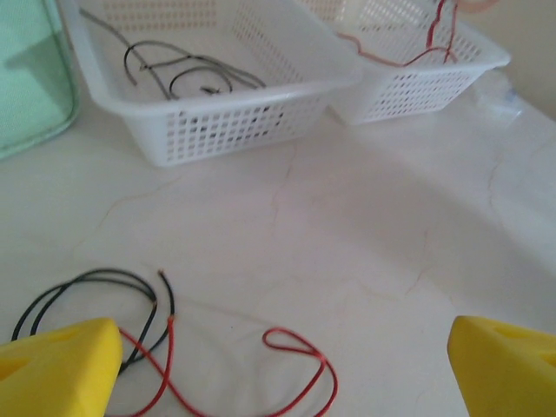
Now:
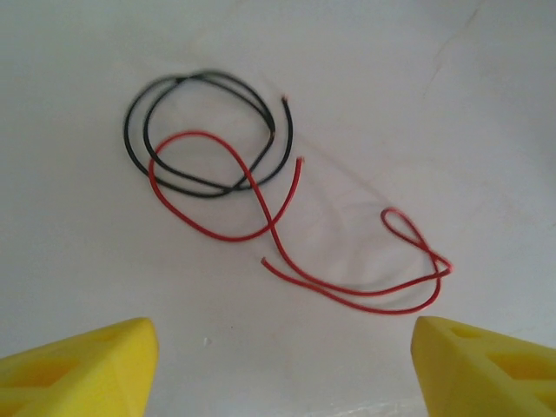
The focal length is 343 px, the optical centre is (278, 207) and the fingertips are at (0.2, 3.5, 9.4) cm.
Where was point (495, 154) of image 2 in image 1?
[342, 255]
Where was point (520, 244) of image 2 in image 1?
[390, 318]
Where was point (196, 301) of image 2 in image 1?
out of view
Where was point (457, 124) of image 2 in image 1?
[305, 244]
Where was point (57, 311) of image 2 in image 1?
out of view
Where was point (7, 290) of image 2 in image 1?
out of view
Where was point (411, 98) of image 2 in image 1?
[263, 237]
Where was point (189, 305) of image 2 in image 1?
out of view
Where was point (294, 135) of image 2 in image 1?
[175, 298]
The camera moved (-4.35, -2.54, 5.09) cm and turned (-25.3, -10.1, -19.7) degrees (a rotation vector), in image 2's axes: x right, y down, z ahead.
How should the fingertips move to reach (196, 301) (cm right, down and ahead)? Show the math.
Match in image 1: out of view, so can't triangulate
Estimated depth ~ 20.8 cm
Right of the camera = (x - centre x) * depth / focal length = (196 - 278) * 20.8 / 343 = -5.0 cm
Down from the camera = (y - centre y) * depth / focal length = (301 - 207) * 20.8 / 343 = 5.7 cm
Offset = (right, down, depth) - fingertips = (-5.0, 5.7, 20.8) - (0.2, 3.5, 9.4) = (-5.2, 2.2, 11.4) cm
If I closed now, would that point be between the fingertips? no
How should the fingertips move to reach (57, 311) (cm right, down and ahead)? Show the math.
Match in image 1: out of view, so can't triangulate
Estimated depth ~ 19.5 cm
Right of the camera ~ -12.7 cm
Down from the camera ~ 6.0 cm
Offset = (right, down, depth) - fingertips = (-12.7, 6.0, 19.5) - (0.2, 3.5, 9.4) = (-12.9, 2.5, 10.1) cm
If I closed now, would that point be between the fingertips? no
